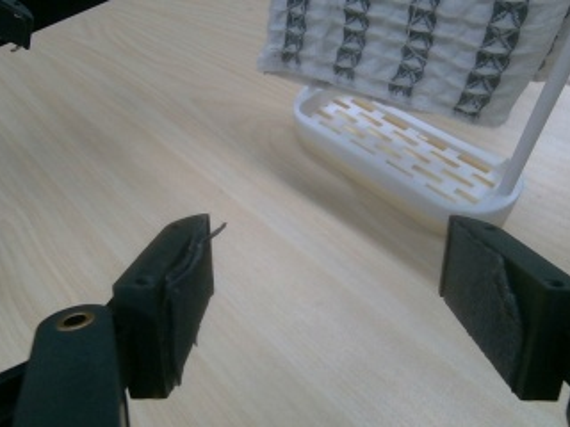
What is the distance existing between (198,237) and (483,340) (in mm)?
66

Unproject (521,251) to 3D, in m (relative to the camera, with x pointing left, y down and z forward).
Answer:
(-0.048, 0.008, 0.077)

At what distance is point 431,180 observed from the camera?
0.797 ft

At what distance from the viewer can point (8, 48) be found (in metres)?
0.46

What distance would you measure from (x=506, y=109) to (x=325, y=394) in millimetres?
162

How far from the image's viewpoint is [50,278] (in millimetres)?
246

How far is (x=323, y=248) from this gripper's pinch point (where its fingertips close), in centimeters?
12.6

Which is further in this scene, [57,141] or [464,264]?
[57,141]

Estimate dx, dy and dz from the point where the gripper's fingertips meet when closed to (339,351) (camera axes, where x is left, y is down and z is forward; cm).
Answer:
(-1.7, 6.4, 8.4)

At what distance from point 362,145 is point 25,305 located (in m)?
0.24

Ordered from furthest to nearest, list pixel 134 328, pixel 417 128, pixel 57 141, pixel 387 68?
pixel 57 141 → pixel 417 128 → pixel 387 68 → pixel 134 328

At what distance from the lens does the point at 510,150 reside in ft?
0.88

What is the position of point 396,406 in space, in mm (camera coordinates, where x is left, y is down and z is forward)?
(-52, 89, 177)

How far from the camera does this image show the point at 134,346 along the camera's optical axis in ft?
0.22

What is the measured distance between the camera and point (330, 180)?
0.27 metres

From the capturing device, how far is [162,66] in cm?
39.4

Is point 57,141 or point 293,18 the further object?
point 57,141

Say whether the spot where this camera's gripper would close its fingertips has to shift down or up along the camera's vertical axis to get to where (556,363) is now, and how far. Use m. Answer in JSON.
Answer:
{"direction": "down", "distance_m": 0.021}

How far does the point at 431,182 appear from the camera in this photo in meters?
0.24

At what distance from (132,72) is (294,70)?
0.24 metres

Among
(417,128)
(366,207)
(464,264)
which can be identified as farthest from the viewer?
(417,128)

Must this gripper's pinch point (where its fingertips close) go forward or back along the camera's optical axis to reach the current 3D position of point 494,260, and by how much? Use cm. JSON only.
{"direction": "back", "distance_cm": 3.5}

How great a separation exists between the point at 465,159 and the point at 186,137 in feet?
0.69

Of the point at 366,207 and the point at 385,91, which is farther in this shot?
the point at 366,207

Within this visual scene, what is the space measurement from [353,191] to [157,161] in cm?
15.4

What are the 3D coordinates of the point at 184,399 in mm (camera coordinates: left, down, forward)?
(49, 92, 191)

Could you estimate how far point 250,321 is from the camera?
212 millimetres
